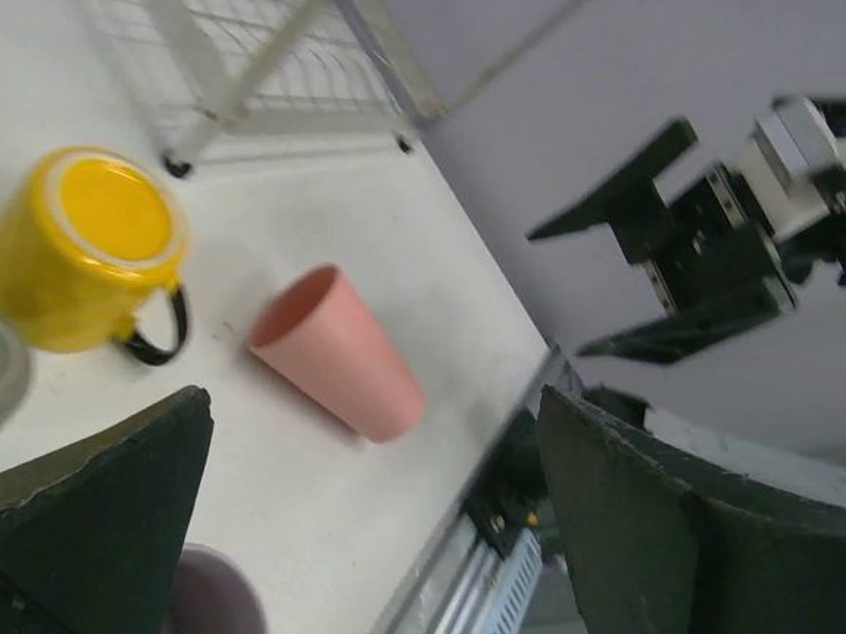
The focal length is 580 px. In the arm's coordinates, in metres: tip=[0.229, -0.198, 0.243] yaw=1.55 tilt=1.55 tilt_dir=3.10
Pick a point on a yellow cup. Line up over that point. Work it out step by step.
Yellow cup: at (89, 239)
Spot straight below the gripper: (51, 566)
Gap right in the image ≈ -0.058 m, ignoring height (the point only appears right of the landing spot because of the viewpoint)
Gap up in the image ≈ 0.122 m
Image right, in the arm's axes = (cos(yaw), sin(yaw)) = (cos(1.55), sin(1.55)) = (0.021, 1.000)
Image up, in the arm's axes = (-sin(yaw), cos(yaw)) = (-1.000, 0.021)
Move = gap right × image right + gap up × image up = -0.058 × (0.021, 1.000) + 0.122 × (-1.000, 0.021) = (-0.123, -0.055) m
Target = tip + move = (0.229, -0.198) + (-0.123, -0.055) = (0.106, -0.253) m
Distance to move = √((-0.123)² + (-0.055)²) = 0.135 m
Already lined up (within 0.02 m)? 0.135 ≥ 0.02, so no
